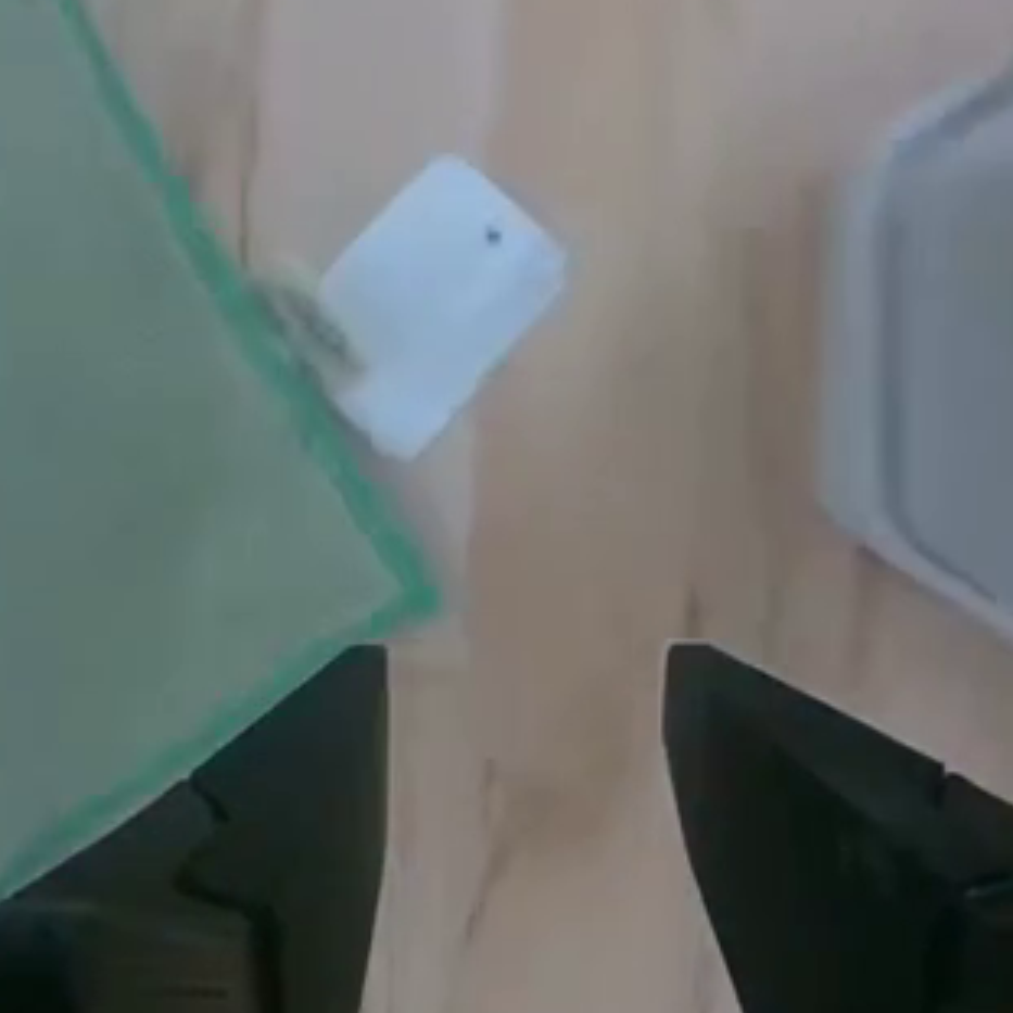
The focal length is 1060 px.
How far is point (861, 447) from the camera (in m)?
0.20
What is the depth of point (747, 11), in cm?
20.0
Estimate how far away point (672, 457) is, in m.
0.20
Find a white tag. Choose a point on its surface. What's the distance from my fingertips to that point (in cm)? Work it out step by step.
Where the fingertips would meet: at (527, 681), depth ≈ 10.9 cm
White tag: at (447, 278), depth ≈ 19.6 cm
Forward = object depth - fingertip depth = 19.6 - 10.9 = 8.7 cm
Right of the fingertips ≈ -0.6 cm
Down from the fingertips ≈ -6.0 cm
Distance = √(forward² + right² + down²) = √(8.7² + (-0.6)² + (-6.0)²) = 10.6 cm
